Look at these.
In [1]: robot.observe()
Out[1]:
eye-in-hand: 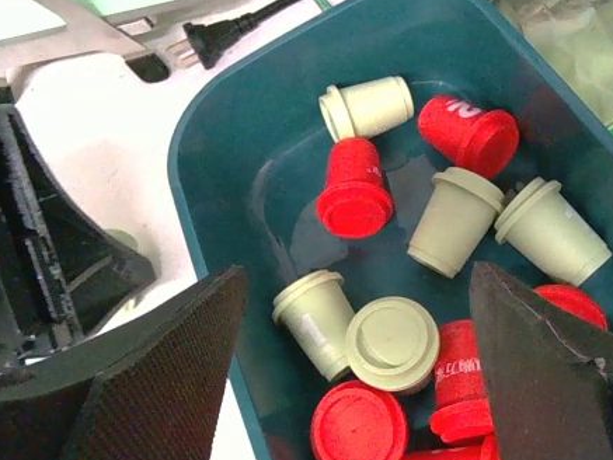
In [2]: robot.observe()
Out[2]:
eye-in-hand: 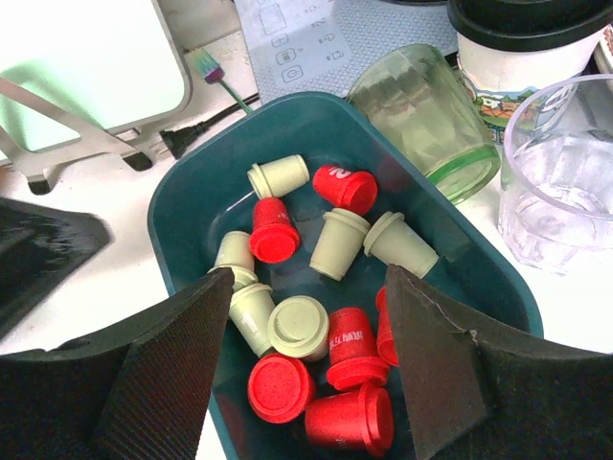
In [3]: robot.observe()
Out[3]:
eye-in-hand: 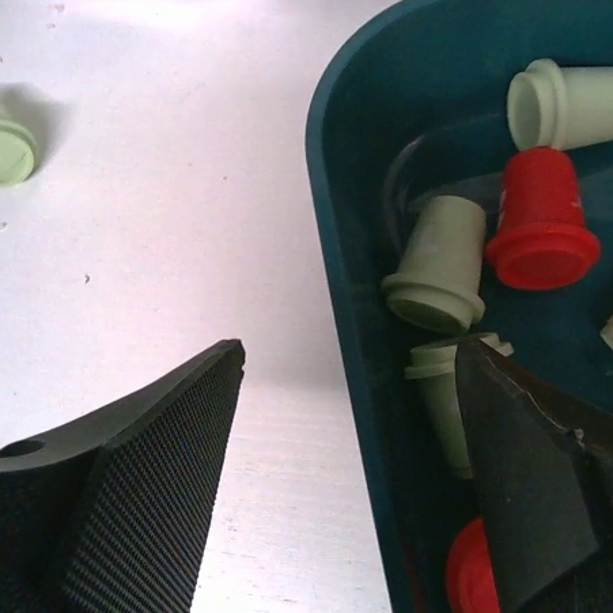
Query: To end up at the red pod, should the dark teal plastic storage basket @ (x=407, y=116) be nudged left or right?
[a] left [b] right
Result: b
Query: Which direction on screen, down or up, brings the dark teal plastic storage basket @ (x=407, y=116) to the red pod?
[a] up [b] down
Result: b
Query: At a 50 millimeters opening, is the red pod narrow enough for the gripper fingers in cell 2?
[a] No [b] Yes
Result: b
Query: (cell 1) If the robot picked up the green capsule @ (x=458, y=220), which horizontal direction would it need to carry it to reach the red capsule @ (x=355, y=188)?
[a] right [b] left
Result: b
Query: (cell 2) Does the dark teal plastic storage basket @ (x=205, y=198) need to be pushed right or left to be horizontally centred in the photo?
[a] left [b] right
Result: b
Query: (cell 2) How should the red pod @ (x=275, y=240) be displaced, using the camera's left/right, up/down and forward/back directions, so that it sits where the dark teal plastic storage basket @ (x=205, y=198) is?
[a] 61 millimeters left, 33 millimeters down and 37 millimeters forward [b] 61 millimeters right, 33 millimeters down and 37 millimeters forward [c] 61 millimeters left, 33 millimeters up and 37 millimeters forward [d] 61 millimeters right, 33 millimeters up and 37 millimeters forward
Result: c
